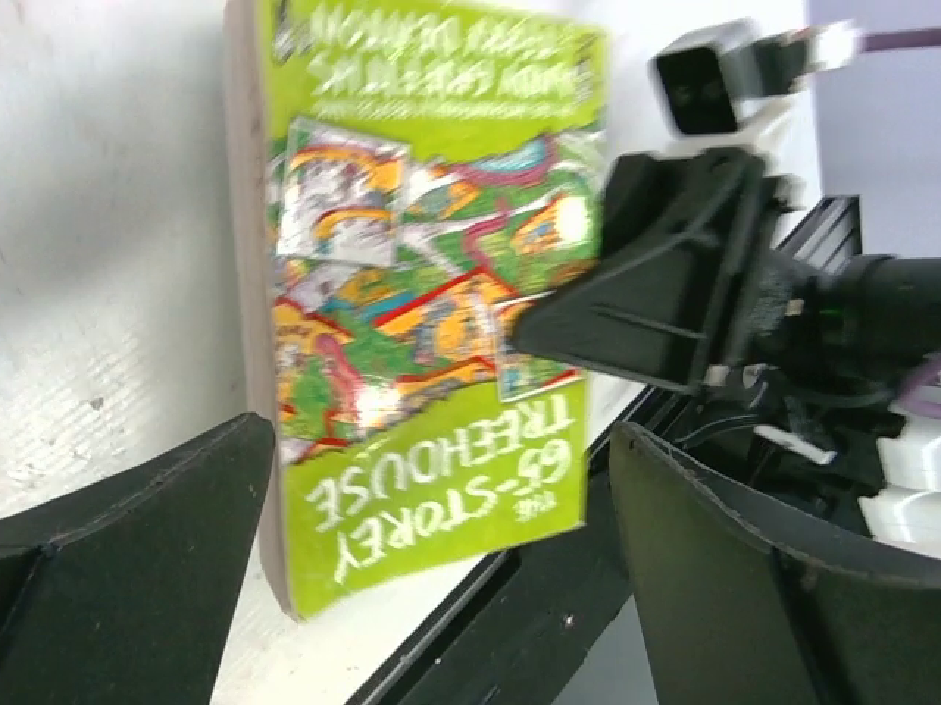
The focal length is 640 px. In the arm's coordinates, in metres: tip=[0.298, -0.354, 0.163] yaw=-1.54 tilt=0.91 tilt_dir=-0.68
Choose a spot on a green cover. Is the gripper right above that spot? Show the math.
Green cover: pixel (434, 102)
Going straight down, the gripper lands at: (318, 378)
Offset right in the image ≈ 0.042 m
Offset up in the image ≈ 0.083 m
Image right, in the arm's axes = (cos(yaw), sin(yaw)) = (cos(-1.54), sin(-1.54)) = (0.031, -1.000)
Image up, in the arm's axes = (-sin(yaw), cos(yaw)) = (1.000, 0.031)
Move = offset right × image right + offset up × image up = 0.042 × (0.031, -1.000) + 0.083 × (1.000, 0.031) = (0.084, -0.039) m
Goal = tip + move = (0.298, -0.354) + (0.084, -0.039) = (0.382, -0.393) m
Length of the move = √(0.084² + (-0.039)²) = 0.093 m
Lined up (within 0.02 m)? 0.093 ≥ 0.02, so no
